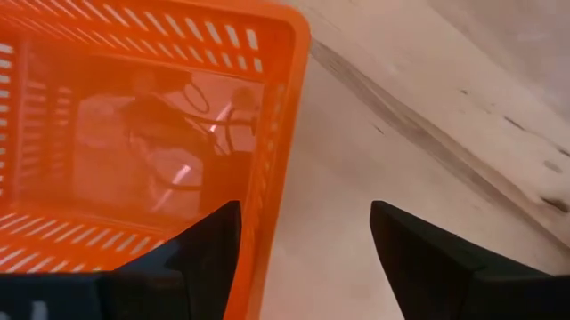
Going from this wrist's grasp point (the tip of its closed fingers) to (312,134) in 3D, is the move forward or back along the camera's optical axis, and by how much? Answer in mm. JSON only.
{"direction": "forward", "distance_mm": 36}

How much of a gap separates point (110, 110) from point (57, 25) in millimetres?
42

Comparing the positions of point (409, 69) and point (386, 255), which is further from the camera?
point (409, 69)

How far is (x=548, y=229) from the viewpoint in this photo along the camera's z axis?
145mm

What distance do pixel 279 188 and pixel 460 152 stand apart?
0.102 m

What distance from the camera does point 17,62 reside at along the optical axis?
14.3cm

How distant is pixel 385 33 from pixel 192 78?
0.316ft

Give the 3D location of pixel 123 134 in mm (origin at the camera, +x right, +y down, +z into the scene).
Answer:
(-82, -14, 149)

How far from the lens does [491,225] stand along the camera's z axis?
14.6 centimetres

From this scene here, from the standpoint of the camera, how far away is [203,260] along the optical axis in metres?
0.066

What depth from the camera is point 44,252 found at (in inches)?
5.35

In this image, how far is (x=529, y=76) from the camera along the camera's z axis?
0.456 feet

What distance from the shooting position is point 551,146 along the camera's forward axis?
0.464 feet

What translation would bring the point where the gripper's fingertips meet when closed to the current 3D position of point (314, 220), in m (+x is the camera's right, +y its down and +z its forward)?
(0.005, 0.011, 0.040)

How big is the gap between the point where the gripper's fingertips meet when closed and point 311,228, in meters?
0.044

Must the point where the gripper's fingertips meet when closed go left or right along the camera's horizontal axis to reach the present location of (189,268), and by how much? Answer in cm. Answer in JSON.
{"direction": "left", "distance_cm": 3.0}

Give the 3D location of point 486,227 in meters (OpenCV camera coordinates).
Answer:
(0.103, 0.033, 0.146)

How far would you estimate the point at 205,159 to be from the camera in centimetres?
14.8

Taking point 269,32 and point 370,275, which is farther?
point 370,275

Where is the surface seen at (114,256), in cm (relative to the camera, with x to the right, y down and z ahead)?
(-8.1, 4.6, 13.9)

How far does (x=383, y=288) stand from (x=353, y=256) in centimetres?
2.4

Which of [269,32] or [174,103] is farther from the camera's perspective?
[174,103]

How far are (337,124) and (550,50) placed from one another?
107mm

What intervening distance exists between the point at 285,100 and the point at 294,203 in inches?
2.73

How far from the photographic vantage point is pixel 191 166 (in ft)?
0.488
